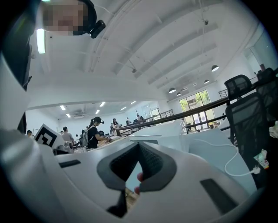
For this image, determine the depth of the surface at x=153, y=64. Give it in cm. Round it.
303cm
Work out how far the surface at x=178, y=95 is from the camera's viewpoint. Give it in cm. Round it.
552cm
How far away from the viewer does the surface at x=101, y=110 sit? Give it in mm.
4732mm
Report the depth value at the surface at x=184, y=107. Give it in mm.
5152mm
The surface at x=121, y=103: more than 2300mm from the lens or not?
Yes
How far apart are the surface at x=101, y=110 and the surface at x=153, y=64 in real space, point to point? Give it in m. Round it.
4.74m
